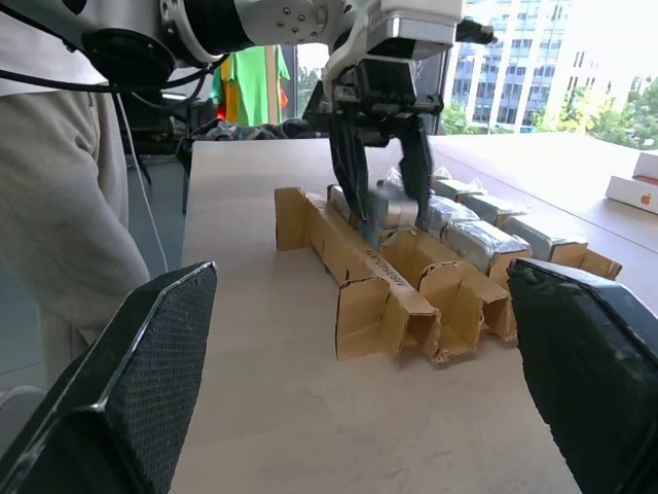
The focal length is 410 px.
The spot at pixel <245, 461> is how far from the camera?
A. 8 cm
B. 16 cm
B
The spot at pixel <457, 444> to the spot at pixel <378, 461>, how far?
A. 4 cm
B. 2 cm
A
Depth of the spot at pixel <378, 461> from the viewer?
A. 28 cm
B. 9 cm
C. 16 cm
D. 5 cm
C
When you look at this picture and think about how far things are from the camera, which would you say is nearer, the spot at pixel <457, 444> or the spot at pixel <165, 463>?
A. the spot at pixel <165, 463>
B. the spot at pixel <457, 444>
A
